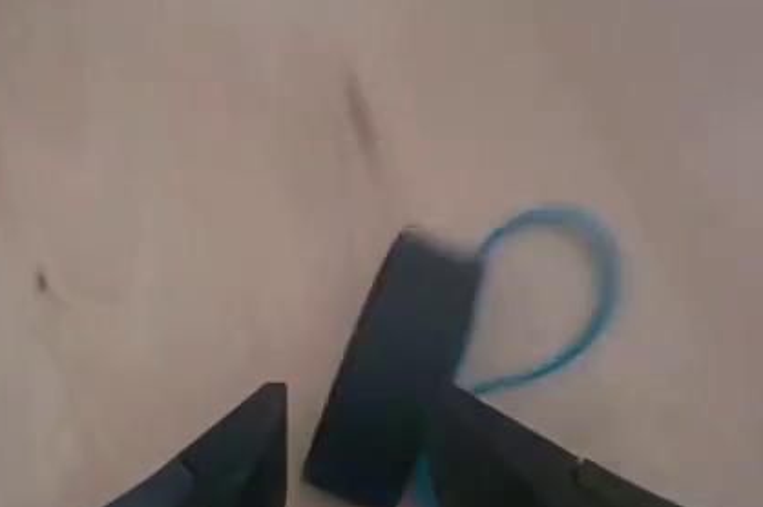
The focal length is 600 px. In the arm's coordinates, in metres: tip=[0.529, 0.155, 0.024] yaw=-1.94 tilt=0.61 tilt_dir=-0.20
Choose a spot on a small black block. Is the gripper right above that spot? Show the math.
Small black block: at (391, 367)
Spot straight below the gripper: (358, 426)
Offset right in the picture ≈ 0.006 m
Offset up in the picture ≈ 0.011 m
Picture right, in the arm's axes = (cos(yaw), sin(yaw)) = (cos(-1.94), sin(-1.94)) = (-0.361, -0.933)
Picture up, in the arm's axes = (-sin(yaw), cos(yaw)) = (0.933, -0.361)
Move = offset right × picture right + offset up × picture up = 0.006 × (-0.361, -0.933) + 0.011 × (0.933, -0.361) = (0.008, -0.010) m
Goal = tip + move = (0.529, 0.155) + (0.008, -0.010) = (0.537, 0.145) m
Length of the move = √(0.008² + (-0.010)²) = 0.013 m
Lined up (within 0.02 m)? 0.013 < 0.02, so yes
